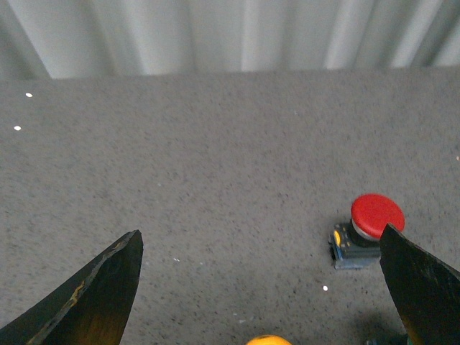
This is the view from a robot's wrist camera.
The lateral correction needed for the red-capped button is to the right.
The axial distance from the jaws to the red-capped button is 9.5 cm.
